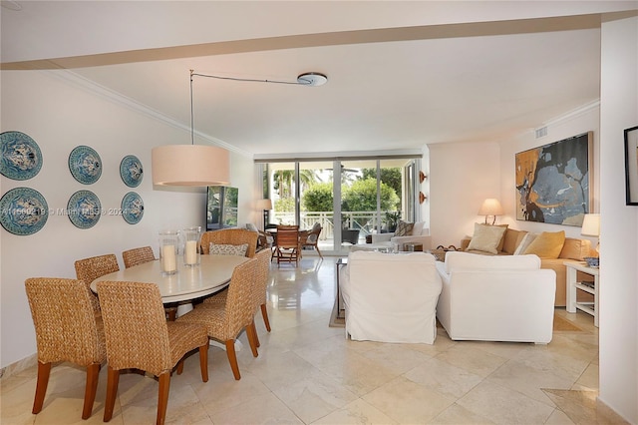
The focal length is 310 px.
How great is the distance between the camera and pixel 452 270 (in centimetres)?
294

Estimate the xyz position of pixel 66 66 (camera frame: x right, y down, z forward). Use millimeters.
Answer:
(-2264, -1308, 2814)

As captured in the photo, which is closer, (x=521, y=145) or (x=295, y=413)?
(x=295, y=413)

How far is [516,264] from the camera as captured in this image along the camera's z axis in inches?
114

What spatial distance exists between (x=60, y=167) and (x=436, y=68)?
360 centimetres

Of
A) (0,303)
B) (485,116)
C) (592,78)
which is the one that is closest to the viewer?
(0,303)

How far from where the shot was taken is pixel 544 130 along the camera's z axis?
16.4ft

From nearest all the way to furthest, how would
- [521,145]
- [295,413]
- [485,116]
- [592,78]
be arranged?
[295,413], [592,78], [485,116], [521,145]

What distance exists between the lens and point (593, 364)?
255cm

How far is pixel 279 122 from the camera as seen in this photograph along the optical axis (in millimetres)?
4844

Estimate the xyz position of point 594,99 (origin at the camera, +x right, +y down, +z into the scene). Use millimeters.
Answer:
(3360, -1379, 3830)

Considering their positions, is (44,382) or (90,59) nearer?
(44,382)

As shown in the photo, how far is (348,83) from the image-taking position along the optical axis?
3268 mm

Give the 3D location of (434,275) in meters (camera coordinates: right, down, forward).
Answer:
(1.06, 0.58, 2.89)

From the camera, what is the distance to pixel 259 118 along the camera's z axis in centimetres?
460

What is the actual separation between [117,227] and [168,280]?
1685 mm

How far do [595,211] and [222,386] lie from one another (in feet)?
15.4

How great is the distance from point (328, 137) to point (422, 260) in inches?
146

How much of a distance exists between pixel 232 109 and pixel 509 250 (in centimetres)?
494

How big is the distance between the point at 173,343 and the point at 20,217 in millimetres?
1793

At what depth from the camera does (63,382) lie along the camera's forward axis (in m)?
2.40

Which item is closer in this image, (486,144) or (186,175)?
(186,175)

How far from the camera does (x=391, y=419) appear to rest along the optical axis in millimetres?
1960
